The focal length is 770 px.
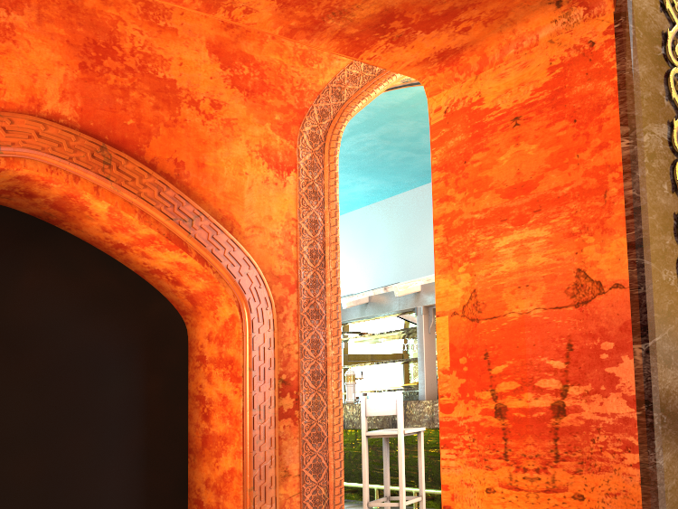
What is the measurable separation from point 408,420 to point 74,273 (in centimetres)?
448

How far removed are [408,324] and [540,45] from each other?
902cm

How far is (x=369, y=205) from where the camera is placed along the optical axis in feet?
42.7

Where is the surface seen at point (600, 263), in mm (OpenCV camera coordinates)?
(899, 25, 2572)

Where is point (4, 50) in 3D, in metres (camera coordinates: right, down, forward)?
(-1.72, -1.07, 4.77)

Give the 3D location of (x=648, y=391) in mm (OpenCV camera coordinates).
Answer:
(1008, 449, 2362)

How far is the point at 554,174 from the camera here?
2806 mm

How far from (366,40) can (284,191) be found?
7.91 feet

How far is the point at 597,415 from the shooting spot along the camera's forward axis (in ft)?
8.27

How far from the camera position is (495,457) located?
294 centimetres

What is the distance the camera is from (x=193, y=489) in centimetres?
559

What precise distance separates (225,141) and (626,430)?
3.60 meters

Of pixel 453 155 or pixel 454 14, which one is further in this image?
pixel 453 155

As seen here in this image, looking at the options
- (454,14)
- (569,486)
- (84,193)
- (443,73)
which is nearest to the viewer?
(569,486)

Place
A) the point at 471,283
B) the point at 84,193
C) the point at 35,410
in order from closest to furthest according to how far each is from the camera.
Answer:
the point at 471,283, the point at 84,193, the point at 35,410

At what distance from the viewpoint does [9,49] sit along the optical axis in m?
4.78

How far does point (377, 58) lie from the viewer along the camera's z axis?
10.9 feet

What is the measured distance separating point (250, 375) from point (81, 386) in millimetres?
1108

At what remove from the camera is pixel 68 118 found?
192 inches

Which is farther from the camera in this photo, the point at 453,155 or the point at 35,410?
the point at 35,410

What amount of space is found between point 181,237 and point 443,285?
223cm

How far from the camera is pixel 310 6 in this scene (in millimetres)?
2922

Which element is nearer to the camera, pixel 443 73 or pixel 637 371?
pixel 637 371
